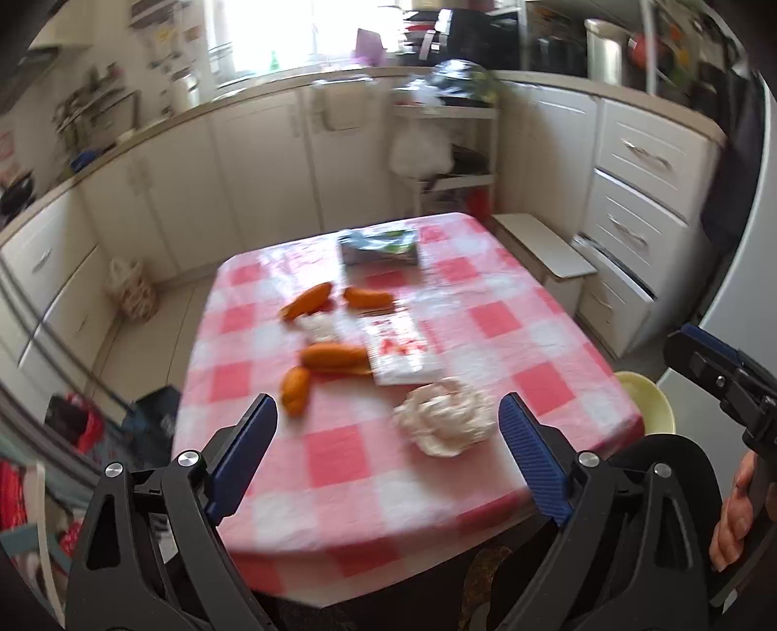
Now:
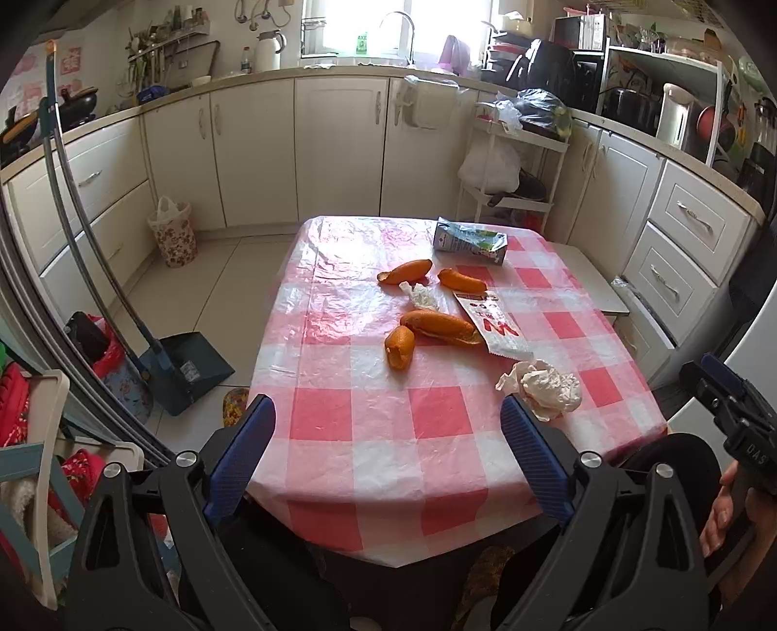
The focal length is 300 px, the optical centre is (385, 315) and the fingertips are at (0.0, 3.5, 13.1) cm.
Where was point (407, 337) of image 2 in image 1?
[297, 380]
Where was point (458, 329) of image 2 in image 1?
[354, 359]
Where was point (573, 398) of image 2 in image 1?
[485, 424]
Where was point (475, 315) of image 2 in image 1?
[375, 337]
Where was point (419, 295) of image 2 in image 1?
[314, 328]
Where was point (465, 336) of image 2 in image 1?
[363, 365]
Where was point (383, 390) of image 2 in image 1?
[281, 439]
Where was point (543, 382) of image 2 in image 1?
[442, 412]
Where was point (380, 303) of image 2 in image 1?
[281, 342]
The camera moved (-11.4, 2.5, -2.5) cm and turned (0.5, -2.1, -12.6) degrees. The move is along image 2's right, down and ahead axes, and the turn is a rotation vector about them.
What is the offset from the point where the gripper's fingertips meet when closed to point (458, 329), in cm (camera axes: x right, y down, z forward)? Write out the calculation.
Same point in image 1: (354, 359)
Lens distortion: small
With the camera's turn undone = (354, 359) rotated by (-0.5, 2.1, 12.6) degrees = (356, 355)
Disparity in x = 356 - 458 = -102 px
Pixels from centre = 356 - 385 = -29 px
Depth = (focal length * move right - pixels from centre * move ahead) / disparity = (300 * (-11.4) - (-29) * (-2.5)) / (-102) = (-3420 - 72.5) / (-102) = -3492.5 / (-102) = 34.2 cm
Right of the camera = (x - centre x) * depth / focal length = (458 - 385) * 34.2 / 300 = 8.3 cm
Down from the camera = (y - centre y) * depth / focal length = (329 - 315) * 34.2 / 300 = 1.6 cm
Offset = (right, down, depth) - fingertips = (8.3, 1.6, 34.2) - (0.0, 3.5, 13.1) = (8.3, -1.9, 21.1) cm
Would the fingertips close on that exact spot? no
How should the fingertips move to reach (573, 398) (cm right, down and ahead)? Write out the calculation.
Same point in image 1: (485, 424)
Lens distortion: too large to triangulate
Depth ~ 23.8 cm
Right of the camera ~ 17.9 cm
Down from the camera ~ 8.0 cm
Offset = (right, down, depth) - fingertips = (17.9, 8.0, 23.8) - (0.0, 3.5, 13.1) = (17.9, 4.5, 10.7) cm
Would the fingertips close on that exact spot? no
